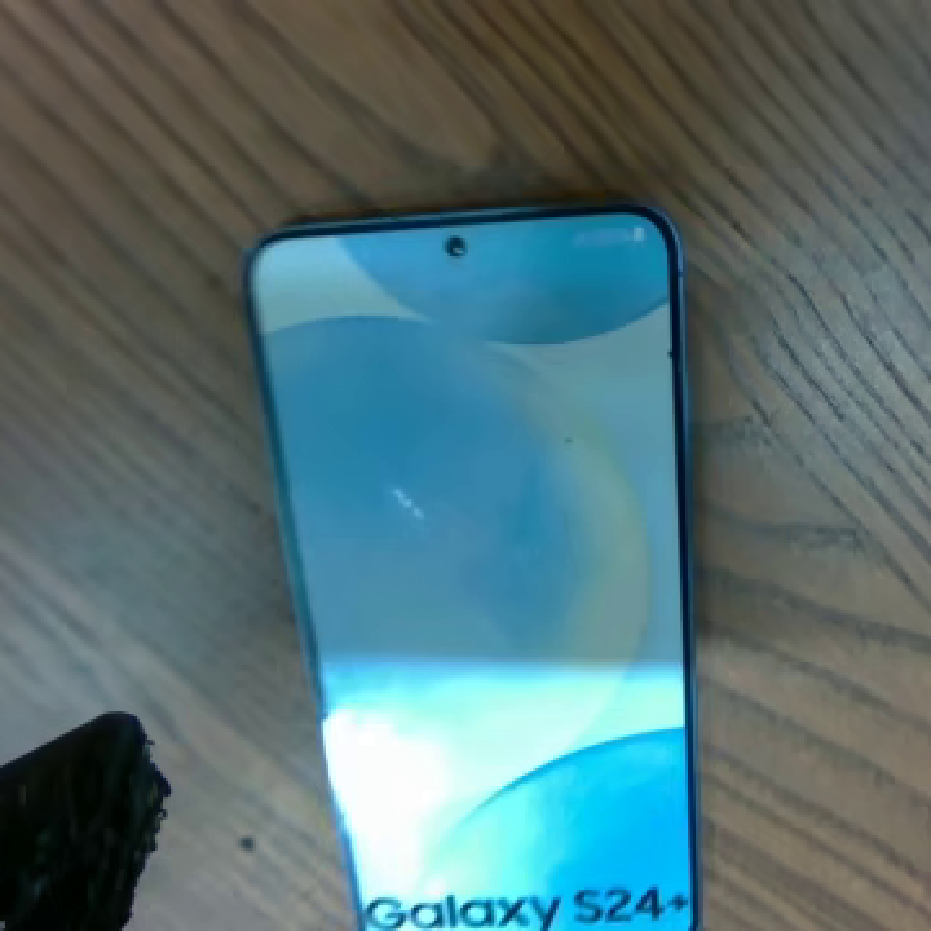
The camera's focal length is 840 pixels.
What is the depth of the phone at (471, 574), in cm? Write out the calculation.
True size ≈ 8.0 cm
Edges: (290, 583), (685, 565)
Size in the image = √((685 − 290)² + (583 − 565)²) = 395 px
Depth = focal length × true size ÷ size in the image = 840 × 8.0 ÷ 395 = 17.0 cm
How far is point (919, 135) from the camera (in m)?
0.15
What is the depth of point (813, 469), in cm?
17.1
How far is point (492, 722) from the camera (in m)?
0.18
